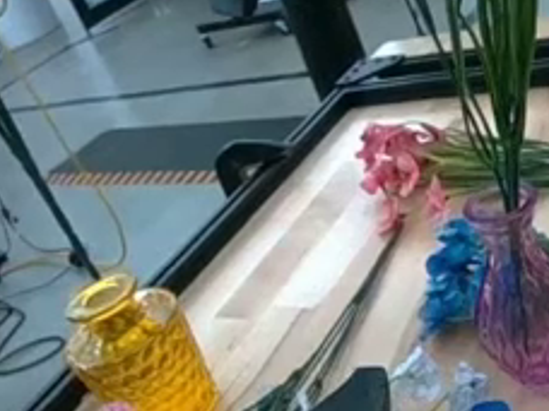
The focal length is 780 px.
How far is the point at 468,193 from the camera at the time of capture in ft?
1.952

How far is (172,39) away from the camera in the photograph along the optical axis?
5.073 m

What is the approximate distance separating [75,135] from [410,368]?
3898 mm

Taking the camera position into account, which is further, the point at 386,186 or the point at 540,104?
the point at 540,104

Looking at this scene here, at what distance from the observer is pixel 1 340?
2.632 metres

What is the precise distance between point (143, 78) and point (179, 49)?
38.7 cm

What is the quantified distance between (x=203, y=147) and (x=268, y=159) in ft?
8.596

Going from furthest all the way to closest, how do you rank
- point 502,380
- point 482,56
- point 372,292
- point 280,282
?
point 280,282 > point 372,292 > point 502,380 > point 482,56

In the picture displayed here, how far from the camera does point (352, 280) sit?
0.561 metres

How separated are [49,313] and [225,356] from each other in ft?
7.356

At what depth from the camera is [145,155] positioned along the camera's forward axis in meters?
3.545

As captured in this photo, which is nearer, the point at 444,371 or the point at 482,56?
the point at 482,56

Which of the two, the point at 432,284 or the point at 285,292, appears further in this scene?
the point at 285,292

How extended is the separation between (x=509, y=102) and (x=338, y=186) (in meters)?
0.345

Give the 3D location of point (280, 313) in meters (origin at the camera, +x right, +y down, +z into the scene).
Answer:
(0.006, 0.078, 0.561)

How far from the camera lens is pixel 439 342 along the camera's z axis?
1.519 feet

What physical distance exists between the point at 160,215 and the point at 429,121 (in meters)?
2.241

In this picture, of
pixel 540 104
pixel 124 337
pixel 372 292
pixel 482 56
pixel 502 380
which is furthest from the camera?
pixel 540 104

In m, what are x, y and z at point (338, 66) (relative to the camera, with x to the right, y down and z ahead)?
(0.143, -0.299, 1.709)

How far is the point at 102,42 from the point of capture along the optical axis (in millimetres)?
5568

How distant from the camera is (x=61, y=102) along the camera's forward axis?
15.679ft

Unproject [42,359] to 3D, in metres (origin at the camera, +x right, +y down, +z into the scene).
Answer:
(-0.673, 0.460, 2.425)

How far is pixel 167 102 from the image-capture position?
408.3cm
